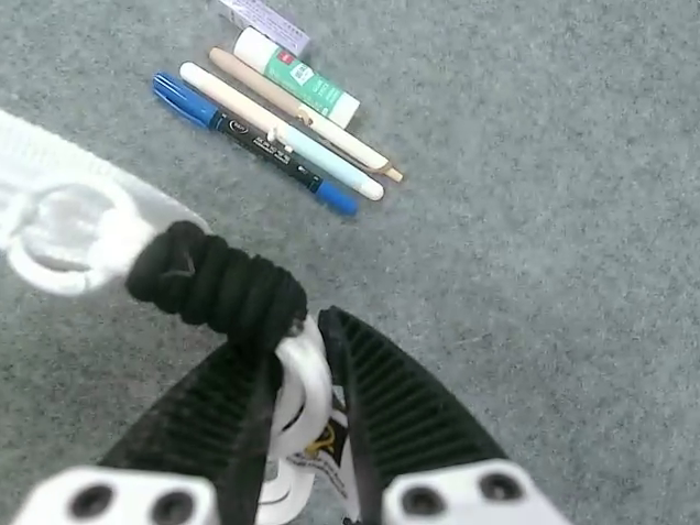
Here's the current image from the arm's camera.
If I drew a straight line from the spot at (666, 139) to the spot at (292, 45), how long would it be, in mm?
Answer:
271mm.
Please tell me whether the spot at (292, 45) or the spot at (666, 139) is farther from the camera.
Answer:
The spot at (666, 139).
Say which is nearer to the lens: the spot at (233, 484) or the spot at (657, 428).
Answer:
The spot at (233, 484).
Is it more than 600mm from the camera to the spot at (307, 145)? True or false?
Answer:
False.
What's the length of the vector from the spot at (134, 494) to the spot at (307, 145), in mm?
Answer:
257mm.
